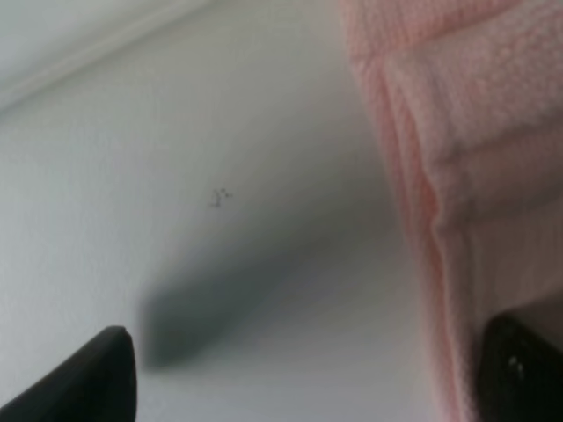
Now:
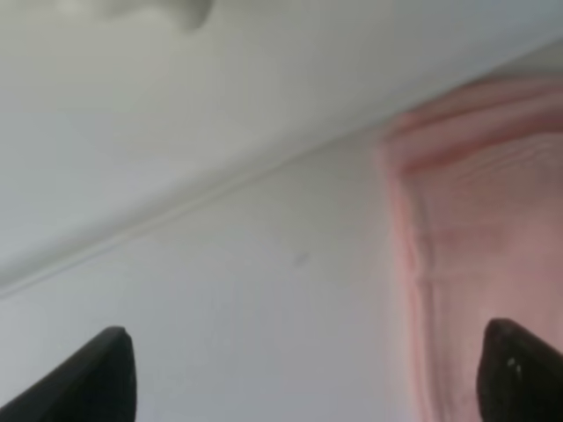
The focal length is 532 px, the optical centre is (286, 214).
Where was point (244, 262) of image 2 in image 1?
[169, 193]
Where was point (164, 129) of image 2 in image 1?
out of view
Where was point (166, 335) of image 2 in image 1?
[58, 302]
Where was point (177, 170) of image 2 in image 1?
[34, 28]
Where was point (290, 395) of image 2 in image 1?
[253, 395]
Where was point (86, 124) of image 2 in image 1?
out of view
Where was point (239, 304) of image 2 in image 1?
[166, 259]
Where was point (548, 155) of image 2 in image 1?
out of view
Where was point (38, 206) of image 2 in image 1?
out of view
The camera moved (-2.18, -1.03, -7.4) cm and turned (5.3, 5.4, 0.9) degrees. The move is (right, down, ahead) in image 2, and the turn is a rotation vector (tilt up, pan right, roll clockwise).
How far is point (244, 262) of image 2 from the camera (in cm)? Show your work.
Match in image 1: (169, 193)
Lens distortion: small
Corrected for the turn = (169, 193) rotated by (-5.3, -5.4, -0.9) degrees = (115, 245)
Disparity in x = 115 - 244 = -129 px
Pixels from centre = 115 - 286 = -171 px
Depth = (focal length · move right - pixels from centre · move ahead) / disparity = (532 · (-2.18) - (-171) · (-7.4)) / (-129) = (-1159.76 - 1265.4) / (-129) = -2425.16 / (-129) = 18.8 cm
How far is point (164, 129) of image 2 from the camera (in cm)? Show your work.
Match in image 1: out of view, so can't triangulate
Estimated depth ≈ 16.5 cm
